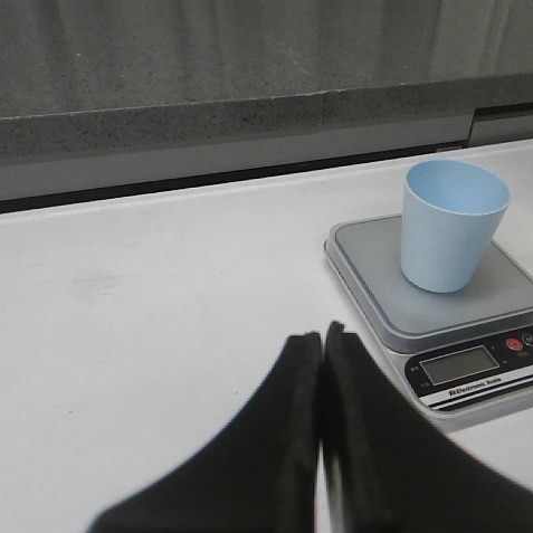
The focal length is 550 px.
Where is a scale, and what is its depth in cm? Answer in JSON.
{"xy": [481, 352], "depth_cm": 39.8}
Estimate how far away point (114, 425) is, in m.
0.35
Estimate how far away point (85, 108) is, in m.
0.50
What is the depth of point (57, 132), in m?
0.50
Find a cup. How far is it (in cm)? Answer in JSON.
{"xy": [456, 201], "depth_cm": 43.1}
